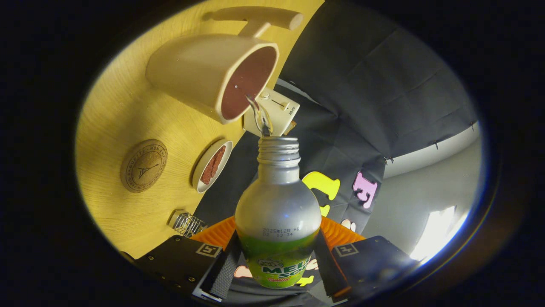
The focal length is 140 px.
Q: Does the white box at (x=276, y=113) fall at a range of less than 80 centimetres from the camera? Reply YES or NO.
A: YES
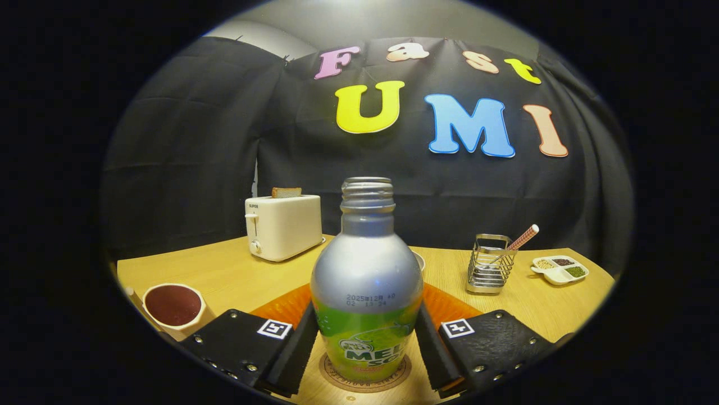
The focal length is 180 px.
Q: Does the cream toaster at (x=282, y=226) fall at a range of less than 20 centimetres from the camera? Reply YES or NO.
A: NO
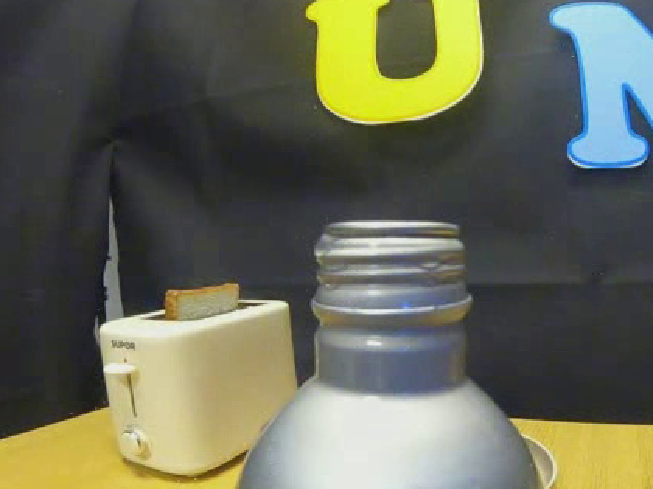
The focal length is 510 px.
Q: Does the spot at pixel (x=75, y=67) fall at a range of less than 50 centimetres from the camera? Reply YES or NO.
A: NO
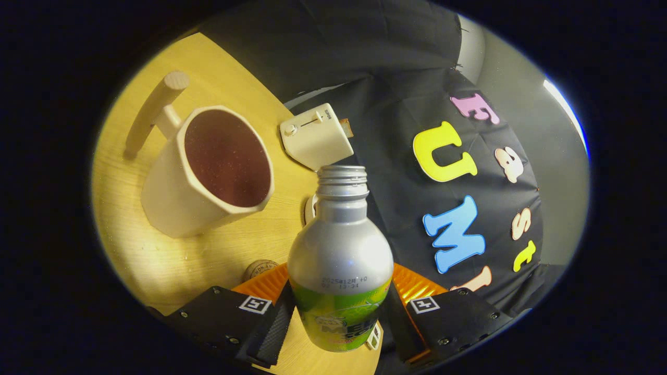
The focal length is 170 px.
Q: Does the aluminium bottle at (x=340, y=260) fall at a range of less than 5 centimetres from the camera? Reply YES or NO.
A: NO
